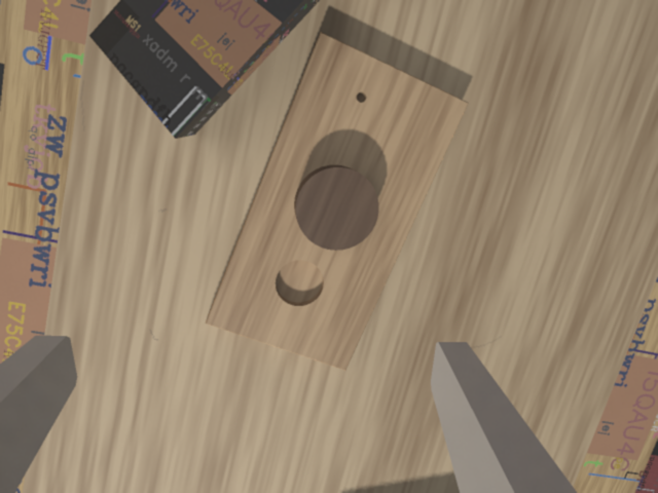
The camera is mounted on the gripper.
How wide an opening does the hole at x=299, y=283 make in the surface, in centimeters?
2.4cm
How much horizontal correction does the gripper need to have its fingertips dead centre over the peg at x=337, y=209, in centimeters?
3.6cm
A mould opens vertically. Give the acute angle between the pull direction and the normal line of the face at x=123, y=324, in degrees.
0 degrees
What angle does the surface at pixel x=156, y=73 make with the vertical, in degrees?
48 degrees
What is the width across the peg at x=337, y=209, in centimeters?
3.9cm
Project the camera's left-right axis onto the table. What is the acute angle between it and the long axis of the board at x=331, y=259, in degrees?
67 degrees
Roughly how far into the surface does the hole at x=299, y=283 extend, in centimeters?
0.6cm
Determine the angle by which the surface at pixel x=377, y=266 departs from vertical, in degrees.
90 degrees
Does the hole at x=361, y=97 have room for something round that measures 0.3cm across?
Yep
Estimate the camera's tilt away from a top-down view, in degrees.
16 degrees
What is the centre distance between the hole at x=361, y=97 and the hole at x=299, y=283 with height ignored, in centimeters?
9.5cm
